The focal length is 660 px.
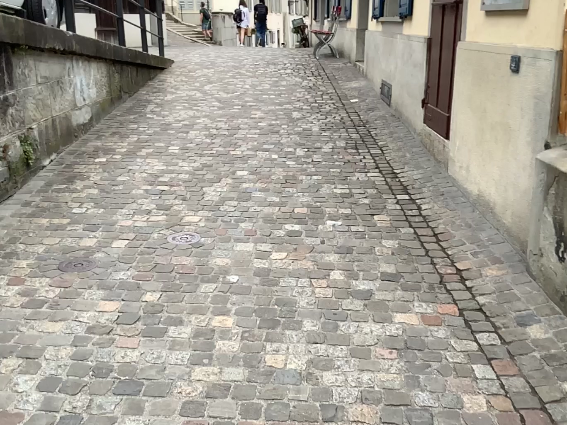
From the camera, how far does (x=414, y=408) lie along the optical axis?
7.53 feet

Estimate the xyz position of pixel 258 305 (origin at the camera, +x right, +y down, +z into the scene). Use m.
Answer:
(-0.11, 0.43, 3.02)

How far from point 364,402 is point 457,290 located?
1.06 meters

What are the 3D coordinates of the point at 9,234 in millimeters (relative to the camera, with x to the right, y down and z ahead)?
(-1553, 126, 3809)

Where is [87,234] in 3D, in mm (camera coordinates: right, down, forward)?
(-1120, 127, 3824)

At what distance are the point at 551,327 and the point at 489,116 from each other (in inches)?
61.0

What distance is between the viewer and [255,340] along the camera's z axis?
8.93 ft

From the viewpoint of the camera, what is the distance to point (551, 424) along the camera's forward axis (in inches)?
86.7

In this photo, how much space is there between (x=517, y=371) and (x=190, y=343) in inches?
50.8

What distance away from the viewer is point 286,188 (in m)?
4.73

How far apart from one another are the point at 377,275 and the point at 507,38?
4.98ft

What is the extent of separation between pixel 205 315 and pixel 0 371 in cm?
84

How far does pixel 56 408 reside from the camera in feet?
7.43

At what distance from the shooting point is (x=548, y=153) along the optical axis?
2.95 metres

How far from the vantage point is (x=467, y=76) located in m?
4.37

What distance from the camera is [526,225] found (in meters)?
3.28

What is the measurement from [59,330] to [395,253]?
179 centimetres

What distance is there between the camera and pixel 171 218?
4083 millimetres
